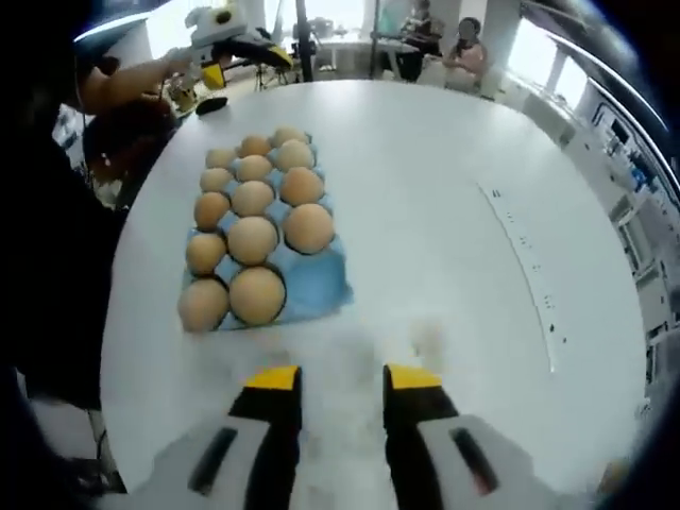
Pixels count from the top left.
- please estimate depth for point x=429, y=156
- 28.7 cm.
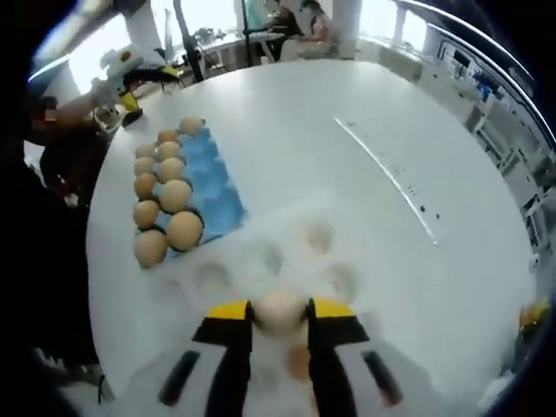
- please estimate depth for point x=192, y=110
- 35.9 cm.
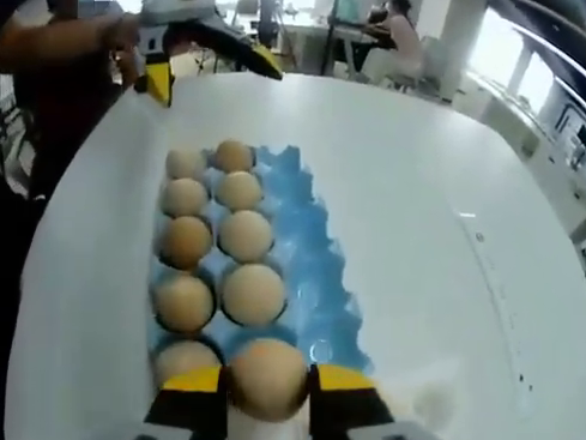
- please estimate depth for point x=169, y=228
- 16.2 cm.
